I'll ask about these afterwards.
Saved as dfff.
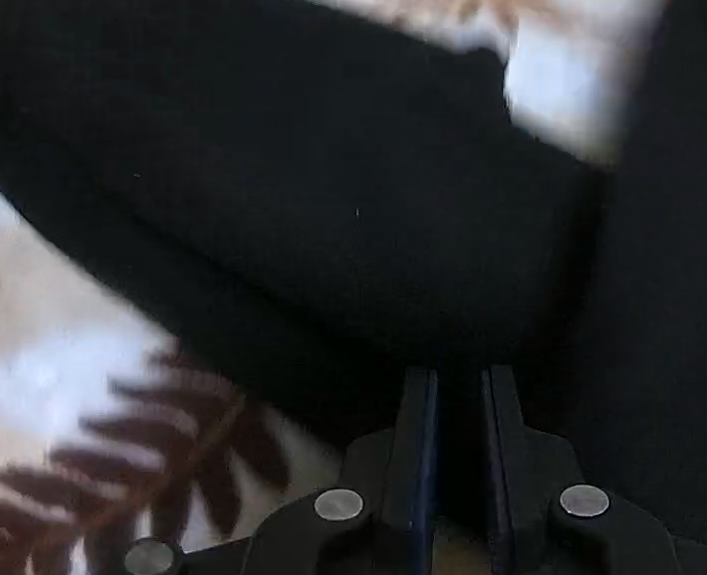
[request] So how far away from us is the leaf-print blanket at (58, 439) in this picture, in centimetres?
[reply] 16.9
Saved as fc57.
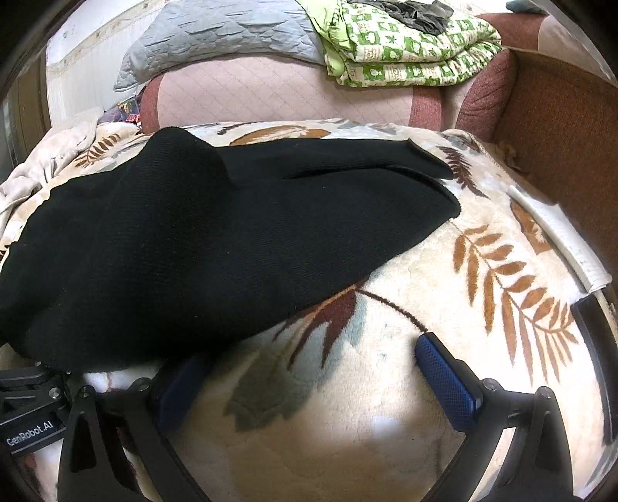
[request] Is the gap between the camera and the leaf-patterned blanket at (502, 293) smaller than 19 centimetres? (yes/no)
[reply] yes
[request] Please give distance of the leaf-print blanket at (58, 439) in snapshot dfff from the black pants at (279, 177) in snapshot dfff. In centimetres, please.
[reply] 10.5
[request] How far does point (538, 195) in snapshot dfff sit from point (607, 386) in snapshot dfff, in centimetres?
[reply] 6.5
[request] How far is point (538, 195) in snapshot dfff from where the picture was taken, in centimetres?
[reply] 18.2
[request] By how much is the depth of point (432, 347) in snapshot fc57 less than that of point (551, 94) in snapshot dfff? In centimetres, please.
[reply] 14.6
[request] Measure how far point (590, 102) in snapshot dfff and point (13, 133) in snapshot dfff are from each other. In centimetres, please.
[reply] 24.2
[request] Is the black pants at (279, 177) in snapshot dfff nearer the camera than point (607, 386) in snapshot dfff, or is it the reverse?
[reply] point (607, 386) in snapshot dfff
